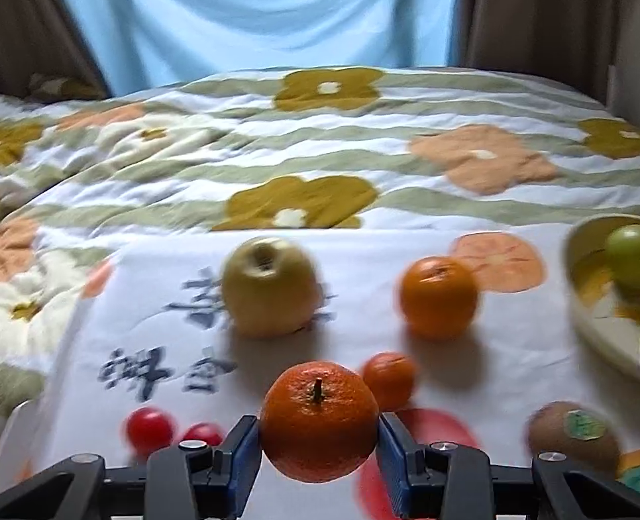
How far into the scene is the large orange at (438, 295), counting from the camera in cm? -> Looks like 31.7 cm.
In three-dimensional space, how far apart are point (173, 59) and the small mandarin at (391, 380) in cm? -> About 155.8 cm.
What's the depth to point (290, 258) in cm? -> 32.8 cm or so.
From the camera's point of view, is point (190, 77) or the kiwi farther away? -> point (190, 77)
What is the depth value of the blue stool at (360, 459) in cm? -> I don't see a blue stool.
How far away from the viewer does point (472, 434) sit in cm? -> Maybe 27.6 cm.
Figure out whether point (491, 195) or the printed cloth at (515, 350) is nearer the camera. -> It looks like the printed cloth at (515, 350) is nearer.
